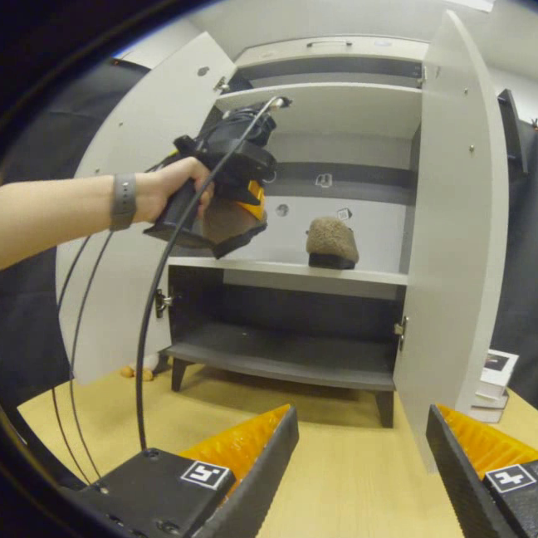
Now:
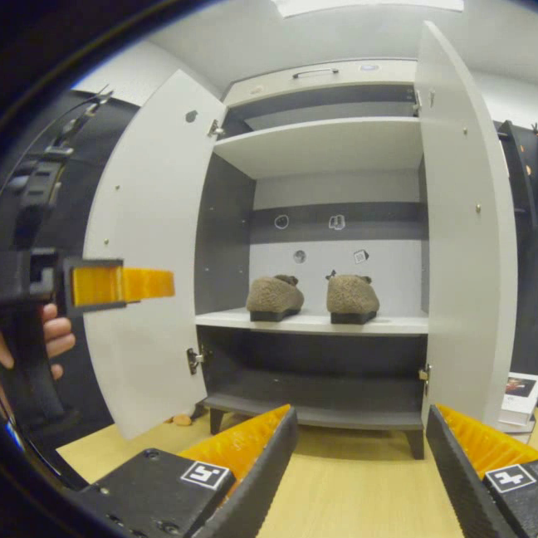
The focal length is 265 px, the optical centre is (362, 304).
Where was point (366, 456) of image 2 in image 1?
[331, 417]
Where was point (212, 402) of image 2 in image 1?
[175, 351]
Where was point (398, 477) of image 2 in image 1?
[367, 447]
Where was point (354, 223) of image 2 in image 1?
[341, 183]
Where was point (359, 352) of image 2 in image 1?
[333, 305]
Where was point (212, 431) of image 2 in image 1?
[174, 389]
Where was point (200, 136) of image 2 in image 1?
[206, 89]
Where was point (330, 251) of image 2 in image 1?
[314, 207]
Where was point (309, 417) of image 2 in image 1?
[273, 369]
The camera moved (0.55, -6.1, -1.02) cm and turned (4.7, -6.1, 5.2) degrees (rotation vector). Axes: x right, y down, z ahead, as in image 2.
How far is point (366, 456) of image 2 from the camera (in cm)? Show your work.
Match in image 1: (331, 417)
Lens distortion: too large to triangulate
Depth ≈ 45.1 cm
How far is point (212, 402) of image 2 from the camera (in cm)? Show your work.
Match in image 1: (175, 351)
Lens distortion: too large to triangulate
Depth ≈ 44.1 cm
